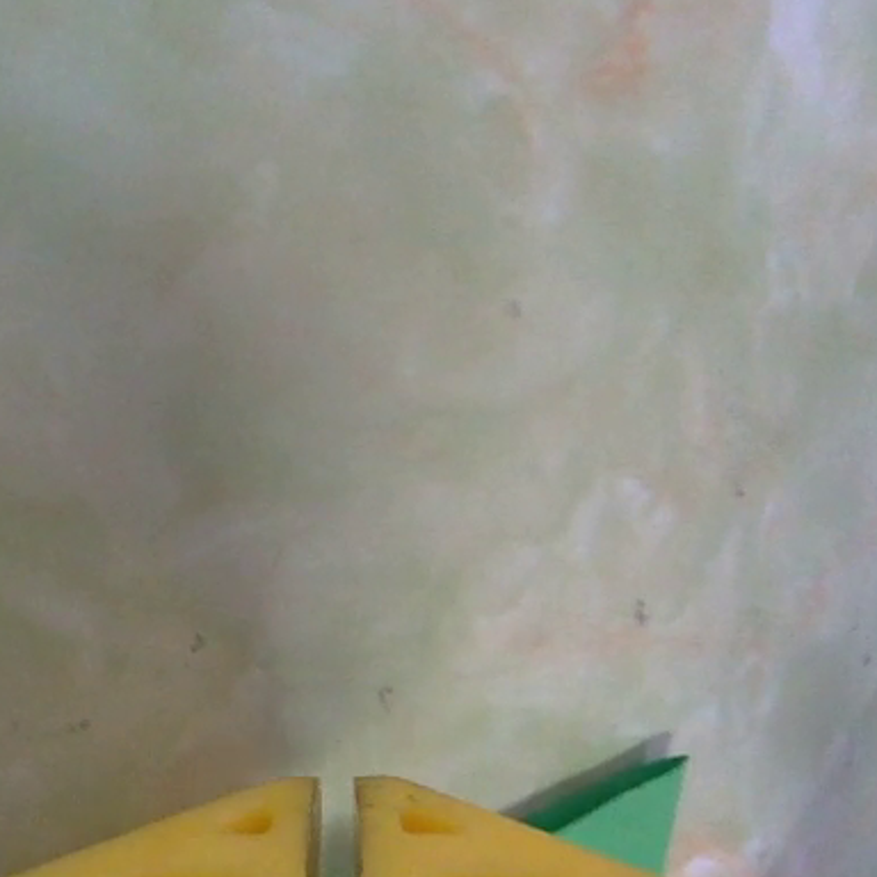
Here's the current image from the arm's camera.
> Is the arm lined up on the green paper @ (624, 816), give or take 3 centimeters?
No
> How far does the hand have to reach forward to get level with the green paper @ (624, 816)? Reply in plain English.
Ignoring sideways offset, the green paper @ (624, 816) is ahead of the fingertips along the gripper's axis by 3.2 centimeters.
